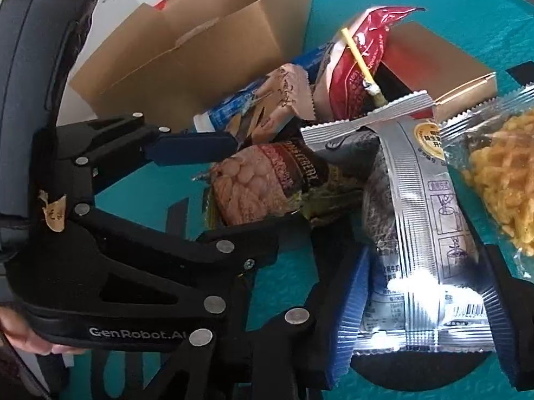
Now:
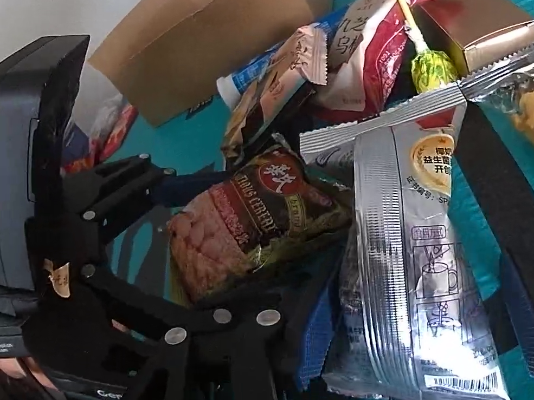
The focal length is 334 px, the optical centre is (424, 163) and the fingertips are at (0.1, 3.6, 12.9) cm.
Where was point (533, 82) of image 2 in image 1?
[481, 141]
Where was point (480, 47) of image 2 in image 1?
[438, 104]
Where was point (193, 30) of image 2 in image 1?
[168, 67]
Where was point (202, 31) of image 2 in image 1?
[177, 69]
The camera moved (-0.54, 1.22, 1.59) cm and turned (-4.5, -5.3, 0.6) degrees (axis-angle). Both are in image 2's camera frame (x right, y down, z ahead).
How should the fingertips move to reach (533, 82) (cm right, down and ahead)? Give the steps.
Match in image 1: (481, 141)
Lens distortion: too large to triangulate
Estimated depth ≈ 14.7 cm
Right of the camera ≈ 5.1 cm
Down from the camera ≈ -3.8 cm
Offset = (right, down, depth) - fingertips = (5.1, -3.8, 14.7) - (0.1, 3.6, 12.9) = (5.0, -7.4, 1.8) cm
If I closed now, would that point be between the fingertips? no
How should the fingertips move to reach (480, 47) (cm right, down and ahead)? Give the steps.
Match in image 1: (438, 104)
Lens distortion: too large to triangulate
Estimated depth ≈ 15.4 cm
Right of the camera ≈ 2.7 cm
Down from the camera ≈ -5.6 cm
Offset = (right, down, depth) - fingertips = (2.7, -5.6, 15.4) - (0.1, 3.6, 12.9) = (2.6, -9.2, 2.5) cm
If I closed now, would that point be between the fingertips? no
